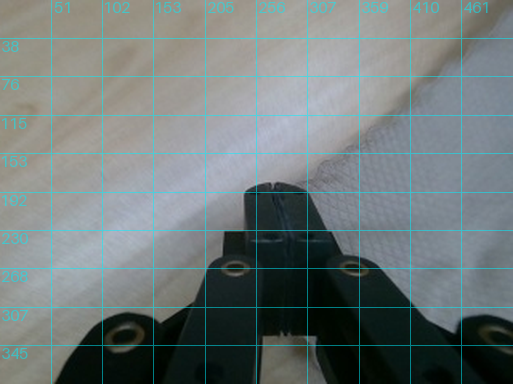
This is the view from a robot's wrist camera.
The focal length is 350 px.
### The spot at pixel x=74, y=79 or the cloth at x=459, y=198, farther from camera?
the spot at pixel x=74, y=79

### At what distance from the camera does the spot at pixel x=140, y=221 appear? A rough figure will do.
5 in

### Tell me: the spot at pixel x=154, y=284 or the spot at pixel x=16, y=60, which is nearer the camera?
the spot at pixel x=154, y=284

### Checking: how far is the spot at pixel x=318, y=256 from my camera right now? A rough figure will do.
3 in

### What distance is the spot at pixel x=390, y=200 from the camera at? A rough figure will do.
5 in

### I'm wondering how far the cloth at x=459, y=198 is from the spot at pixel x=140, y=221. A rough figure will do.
4 in

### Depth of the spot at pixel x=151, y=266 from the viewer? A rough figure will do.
5 in

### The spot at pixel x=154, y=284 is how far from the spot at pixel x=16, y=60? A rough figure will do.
5 in

